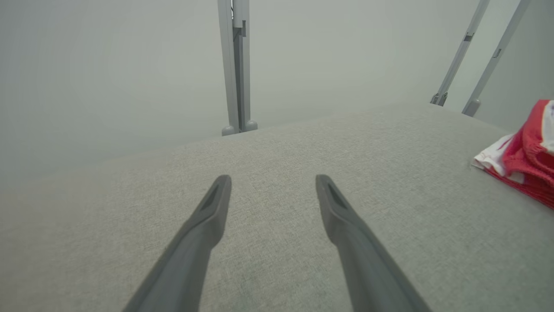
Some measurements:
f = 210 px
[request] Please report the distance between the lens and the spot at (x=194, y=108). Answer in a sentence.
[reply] The depth is 55.1 cm.
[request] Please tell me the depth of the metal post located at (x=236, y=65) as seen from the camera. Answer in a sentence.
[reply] The metal post located at (x=236, y=65) sits about 54.8 cm away.
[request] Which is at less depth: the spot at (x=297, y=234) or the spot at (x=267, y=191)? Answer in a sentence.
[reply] The nearer one is the spot at (x=297, y=234).
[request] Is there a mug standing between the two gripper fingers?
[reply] No, there isn't.
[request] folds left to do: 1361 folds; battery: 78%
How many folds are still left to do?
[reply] There are 1361 folds left to do.
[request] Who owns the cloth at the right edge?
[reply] The photo can't tell.
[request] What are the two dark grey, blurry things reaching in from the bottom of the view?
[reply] They are the fingers of the gripper.
